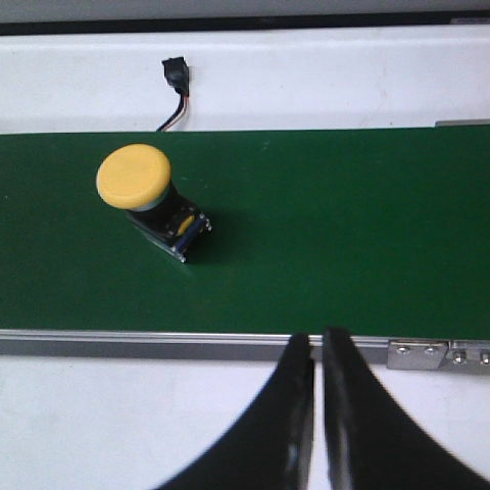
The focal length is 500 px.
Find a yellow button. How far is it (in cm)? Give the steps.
Pixel: (134, 174)
Opposite edges: (97, 185), (169, 167)
Apparent size = √((169 - 97)² + (185 - 167)²) = 74 px
Real size ≈ 3.6 cm
Depth = focal length · real size / apparent size = 500 · 3.6 / 74 = 24.3 cm
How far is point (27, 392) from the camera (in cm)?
35.9
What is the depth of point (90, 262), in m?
0.319
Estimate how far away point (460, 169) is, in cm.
32.5
